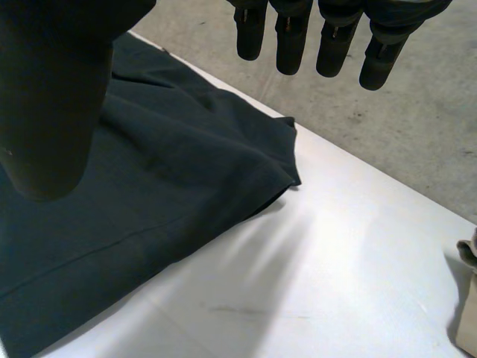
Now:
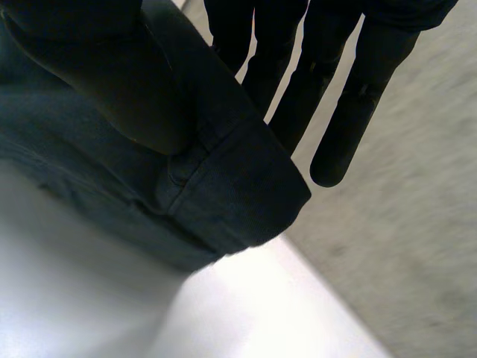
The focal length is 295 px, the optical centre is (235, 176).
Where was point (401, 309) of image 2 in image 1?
[432, 151]
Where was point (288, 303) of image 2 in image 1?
[328, 174]
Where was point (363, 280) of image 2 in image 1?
[389, 137]
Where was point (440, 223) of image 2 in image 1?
[460, 50]
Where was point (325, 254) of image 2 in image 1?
[346, 126]
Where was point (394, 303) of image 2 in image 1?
[424, 148]
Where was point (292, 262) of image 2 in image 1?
[317, 142]
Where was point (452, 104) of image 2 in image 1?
out of view
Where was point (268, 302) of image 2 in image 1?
[311, 175]
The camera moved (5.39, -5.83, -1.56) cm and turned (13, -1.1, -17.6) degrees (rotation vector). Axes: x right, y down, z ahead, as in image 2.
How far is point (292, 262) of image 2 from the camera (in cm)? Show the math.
Match in image 1: (317, 142)
Lens distortion: small
Without the rotation = (317, 142) rotated by (-13, 1.1, 17.6) degrees = (320, 236)
Disparity in x = 320 - 292 = 28 px
Pixels from centre = 320 - 235 = 85 px
Depth = (focal length * move right - pixels from centre * move ahead) / disparity = (295 * 5.39 - 85 * (-1.56)) / 28 = (1590.05 - (-132.6)) / 28 = 1722.65 / 28 = 61.5 cm
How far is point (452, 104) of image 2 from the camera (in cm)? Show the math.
Match in image 1: out of view, so can't triangulate
Estimated depth ≈ 52.4 cm
